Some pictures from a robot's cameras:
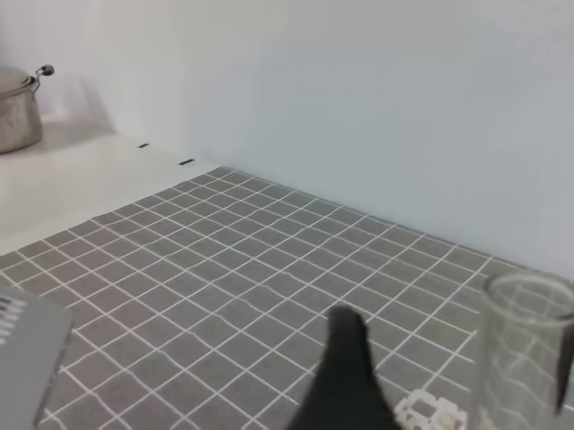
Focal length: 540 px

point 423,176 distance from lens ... 746 millimetres
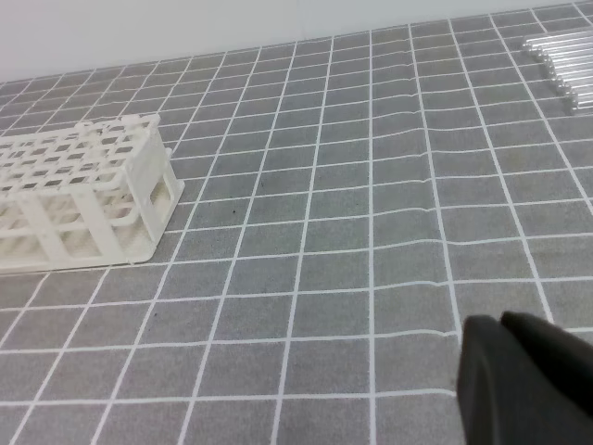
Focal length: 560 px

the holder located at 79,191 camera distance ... 366 millimetres
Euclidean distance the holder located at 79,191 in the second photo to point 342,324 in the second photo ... 190 millimetres
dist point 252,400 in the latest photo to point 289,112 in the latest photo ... 341 millimetres
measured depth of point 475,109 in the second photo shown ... 492 millimetres
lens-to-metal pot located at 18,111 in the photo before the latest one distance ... 1164 millimetres
